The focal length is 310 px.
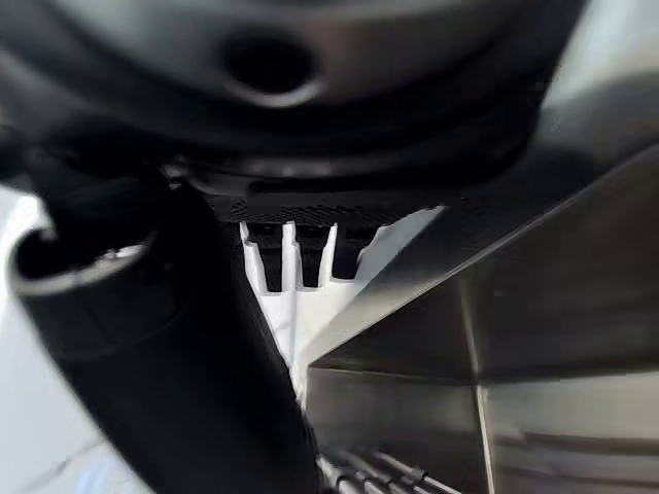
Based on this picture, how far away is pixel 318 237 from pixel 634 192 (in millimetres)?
122

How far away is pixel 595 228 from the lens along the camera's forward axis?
134 millimetres

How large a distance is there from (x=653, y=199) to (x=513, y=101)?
115mm

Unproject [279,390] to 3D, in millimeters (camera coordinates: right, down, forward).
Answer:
(-11, 31, 73)

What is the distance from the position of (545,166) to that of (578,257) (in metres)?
0.116

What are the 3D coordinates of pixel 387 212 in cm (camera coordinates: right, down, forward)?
(1.5, -1.1, 7.7)

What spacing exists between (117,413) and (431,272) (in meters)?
0.098

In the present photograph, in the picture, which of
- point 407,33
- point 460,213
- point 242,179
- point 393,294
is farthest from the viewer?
point 393,294

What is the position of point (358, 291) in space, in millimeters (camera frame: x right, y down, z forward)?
(15, 17, 155)

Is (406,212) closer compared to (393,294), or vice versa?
(406,212)

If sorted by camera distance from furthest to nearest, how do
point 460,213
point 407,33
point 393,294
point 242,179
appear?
point 393,294, point 460,213, point 242,179, point 407,33

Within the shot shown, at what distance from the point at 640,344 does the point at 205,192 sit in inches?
11.31

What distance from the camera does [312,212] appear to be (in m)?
0.076

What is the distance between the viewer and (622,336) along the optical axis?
20.3cm

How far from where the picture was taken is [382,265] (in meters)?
0.132

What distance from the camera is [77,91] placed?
4.5 cm

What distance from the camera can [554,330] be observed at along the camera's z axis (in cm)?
21.2

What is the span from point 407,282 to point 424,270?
1.3 cm

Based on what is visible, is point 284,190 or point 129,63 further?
point 284,190

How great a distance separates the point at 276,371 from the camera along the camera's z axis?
7.3cm

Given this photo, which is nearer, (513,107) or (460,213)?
(513,107)

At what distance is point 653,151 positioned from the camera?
0.053m

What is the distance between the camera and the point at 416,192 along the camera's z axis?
66mm
